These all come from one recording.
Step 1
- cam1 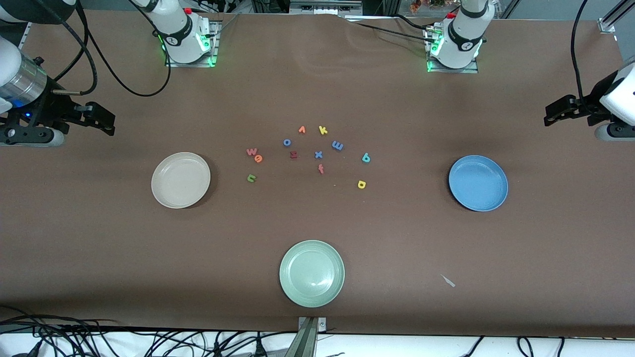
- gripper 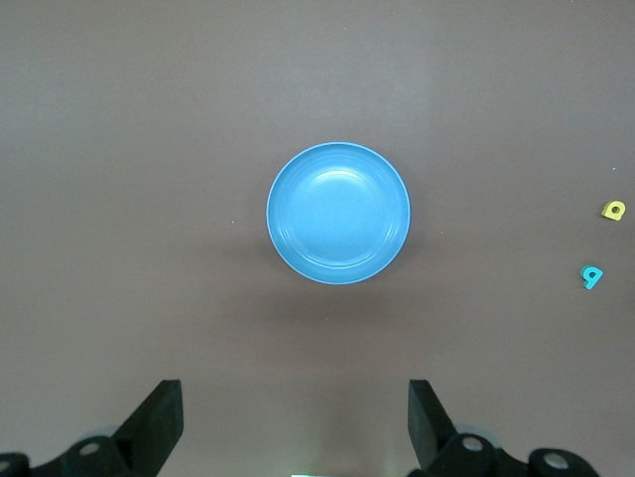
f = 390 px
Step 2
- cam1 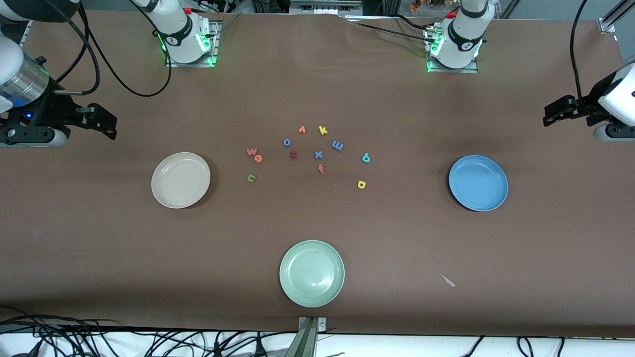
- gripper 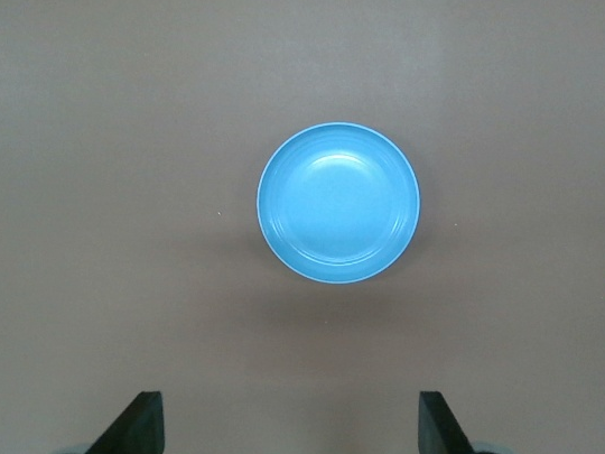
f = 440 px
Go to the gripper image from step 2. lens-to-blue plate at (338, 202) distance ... 54.2 cm
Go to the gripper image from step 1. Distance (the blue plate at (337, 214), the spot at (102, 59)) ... 38.5 cm
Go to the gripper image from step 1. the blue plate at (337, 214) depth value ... 54.5 cm
